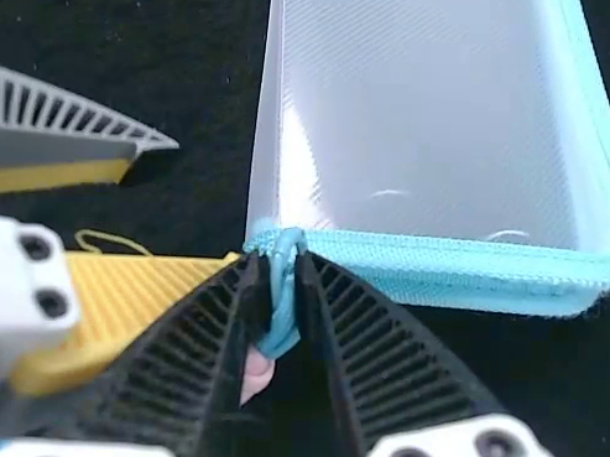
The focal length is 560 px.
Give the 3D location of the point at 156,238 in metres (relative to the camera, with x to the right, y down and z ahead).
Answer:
(-0.054, 0.003, 0.207)

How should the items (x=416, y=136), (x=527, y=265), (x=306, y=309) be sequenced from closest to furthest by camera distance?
1. (x=306, y=309)
2. (x=527, y=265)
3. (x=416, y=136)

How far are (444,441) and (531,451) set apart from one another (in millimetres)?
12

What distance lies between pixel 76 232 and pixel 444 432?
165 millimetres

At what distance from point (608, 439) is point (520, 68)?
0.476 feet

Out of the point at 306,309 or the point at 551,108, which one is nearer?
the point at 306,309

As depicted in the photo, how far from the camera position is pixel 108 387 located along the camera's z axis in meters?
0.087

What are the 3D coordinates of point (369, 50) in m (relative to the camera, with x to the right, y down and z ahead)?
(0.027, -0.076, 0.233)

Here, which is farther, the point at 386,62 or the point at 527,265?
the point at 386,62

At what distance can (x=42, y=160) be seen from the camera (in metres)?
0.127

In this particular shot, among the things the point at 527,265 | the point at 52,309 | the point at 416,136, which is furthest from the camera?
the point at 416,136

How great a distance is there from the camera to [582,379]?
0.652ft

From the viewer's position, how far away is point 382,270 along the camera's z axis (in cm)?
16.7

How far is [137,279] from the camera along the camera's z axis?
0.112 metres

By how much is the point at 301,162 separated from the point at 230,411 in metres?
0.132

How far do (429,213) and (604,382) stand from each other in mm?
85

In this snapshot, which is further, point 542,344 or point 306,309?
point 542,344

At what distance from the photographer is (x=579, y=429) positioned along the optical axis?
0.637 ft

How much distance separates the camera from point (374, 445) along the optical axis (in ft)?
0.263

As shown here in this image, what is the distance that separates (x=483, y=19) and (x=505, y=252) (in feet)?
0.402

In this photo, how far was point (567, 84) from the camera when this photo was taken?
21.9 cm

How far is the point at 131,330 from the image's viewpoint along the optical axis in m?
0.101

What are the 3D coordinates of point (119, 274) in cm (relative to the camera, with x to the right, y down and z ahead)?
(-3.6, 0.9, 11.0)
